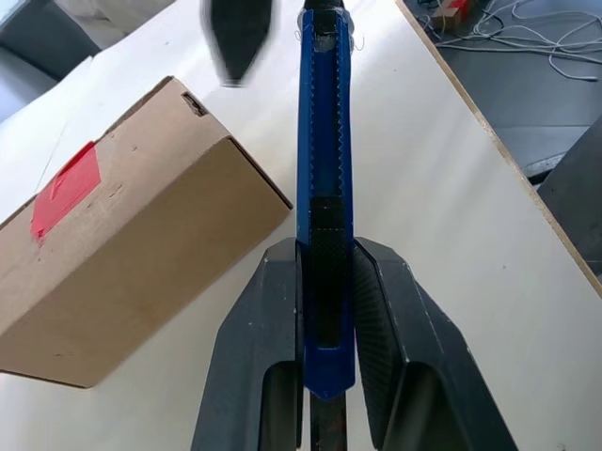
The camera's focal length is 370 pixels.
Quick one: the spot at (29, 332) nearer the lens than the spot at (388, 259)? Answer: No.
From the camera, how far is the cutter near (324, 215), in centimetres? Use a full sentence. Answer: The z-distance from the camera to the cutter near (324, 215) is 9.3 centimetres.
From the camera's viewpoint, is the spot at (517, 201) closer in than the spot at (181, 116)? Answer: Yes.
How far away from the viewer does the spot at (31, 238) sit, in centimetres? Use a full sentence. Answer: Relative to the camera, the spot at (31, 238) sits at a depth of 19.5 centimetres.
How far is the spot at (433, 315) from the cutter near (324, 215), in centimetres? Use a full sentence. Answer: The segment joining the spot at (433, 315) and the cutter near (324, 215) has a length of 3.8 centimetres.
how far is it the spot at (517, 201) to the spot at (31, 238)
Report lengths in centimetres. Reply in plain English. Answer: Straight-line distance, the spot at (517, 201) to the spot at (31, 238): 23.5 centimetres.
